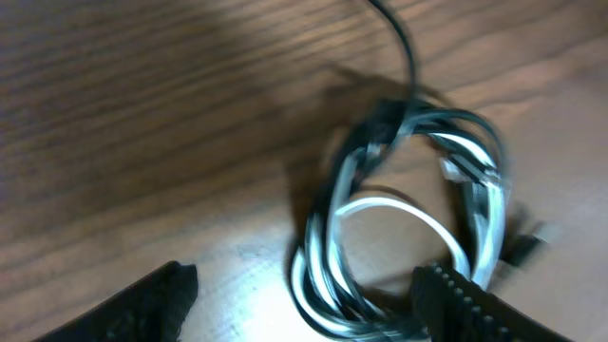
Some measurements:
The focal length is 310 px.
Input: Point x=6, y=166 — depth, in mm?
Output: 122 mm
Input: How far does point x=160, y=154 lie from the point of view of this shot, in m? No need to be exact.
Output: 0.14 m
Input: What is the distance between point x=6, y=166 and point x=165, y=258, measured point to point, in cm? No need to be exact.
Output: 7 cm
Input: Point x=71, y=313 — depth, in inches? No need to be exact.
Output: 5 in
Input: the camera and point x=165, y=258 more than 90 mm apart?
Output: yes
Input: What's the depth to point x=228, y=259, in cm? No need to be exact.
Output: 15 cm
